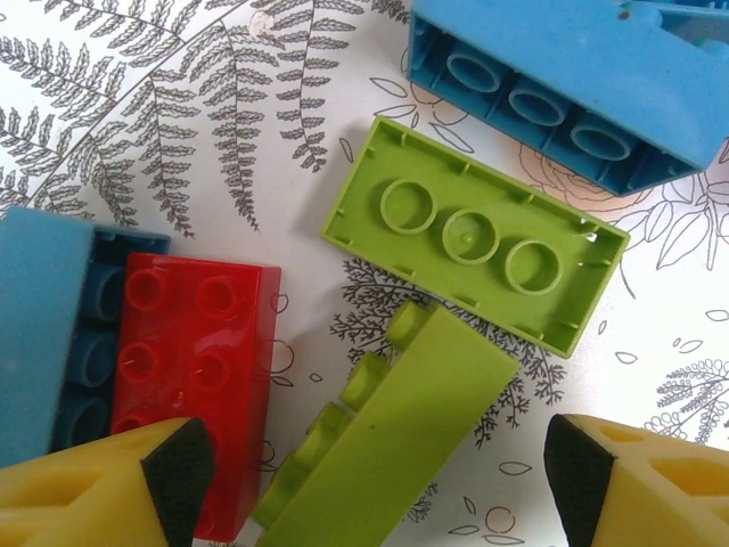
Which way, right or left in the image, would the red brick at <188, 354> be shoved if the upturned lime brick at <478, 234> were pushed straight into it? left
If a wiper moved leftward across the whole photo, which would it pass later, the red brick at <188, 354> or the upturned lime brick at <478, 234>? the red brick
